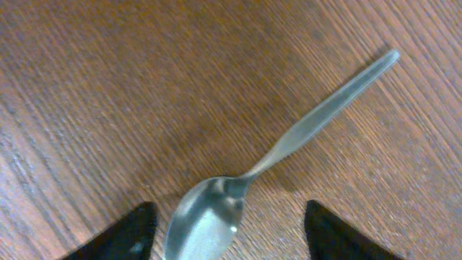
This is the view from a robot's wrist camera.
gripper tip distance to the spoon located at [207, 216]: 0.011 m
